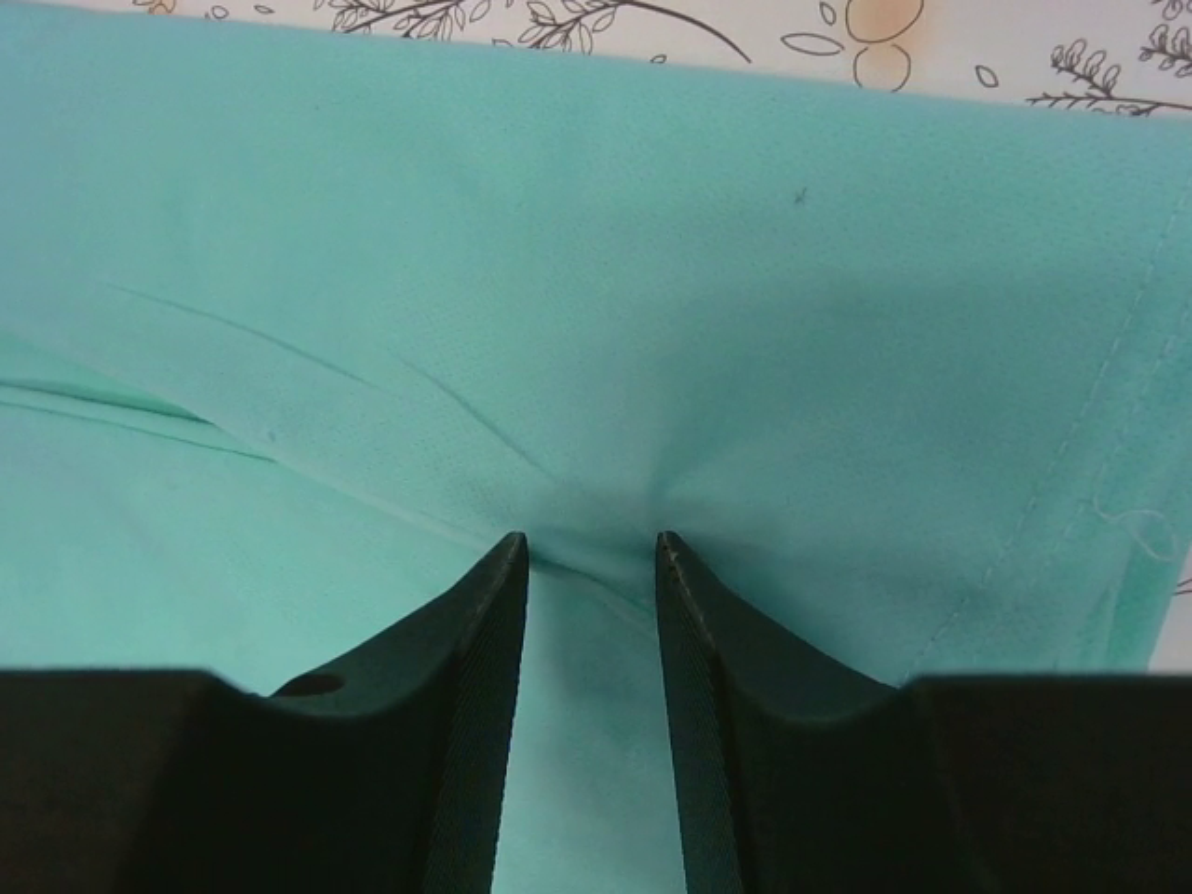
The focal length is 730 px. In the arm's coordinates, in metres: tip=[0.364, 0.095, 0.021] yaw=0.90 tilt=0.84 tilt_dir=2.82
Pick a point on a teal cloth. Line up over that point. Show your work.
Teal cloth: at (358, 308)
Going straight down, the gripper lands at: (597, 544)
Gap right in the image ≈ -0.060 m
Gap up in the image ≈ 0.051 m
Image right, in the arm's axes = (cos(yaw), sin(yaw)) = (cos(0.90), sin(0.90)) = (0.622, 0.783)
Image up, in the arm's axes = (-sin(yaw), cos(yaw)) = (-0.783, 0.622)
Move = gap right × image right + gap up × image up = -0.060 × (0.622, 0.783) + 0.051 × (-0.783, 0.622) = (-0.077, -0.015) m
New position = tip + move = (0.364, 0.095) + (-0.077, -0.015) = (0.287, 0.080) m
Length of the move = √((-0.077)² + (-0.015)²) = 0.078 m
Lined up already (within 0.02 m)? 0.078 ≥ 0.02, so no
